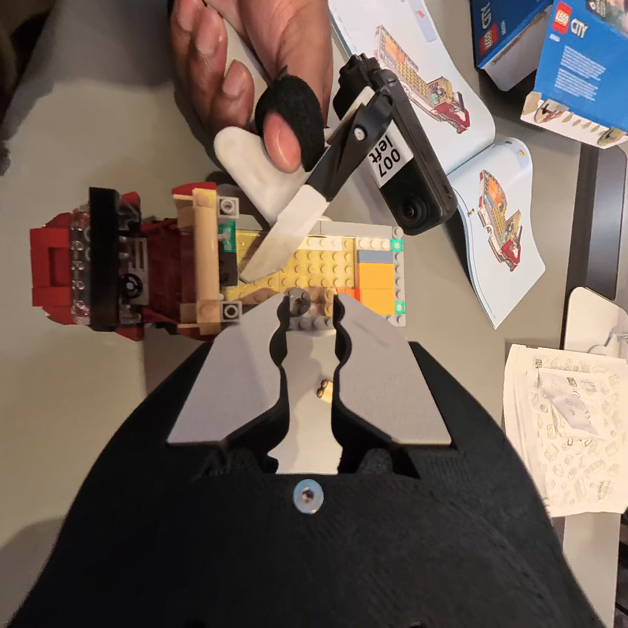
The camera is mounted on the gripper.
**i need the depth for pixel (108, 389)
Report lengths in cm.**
16.7cm.

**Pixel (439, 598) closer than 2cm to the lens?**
No.

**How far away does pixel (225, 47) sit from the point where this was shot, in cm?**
13.3cm.

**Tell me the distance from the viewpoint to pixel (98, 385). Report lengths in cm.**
16.5cm.

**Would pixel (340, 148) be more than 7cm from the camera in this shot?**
Yes.

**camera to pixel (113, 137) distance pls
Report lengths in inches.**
6.9in.

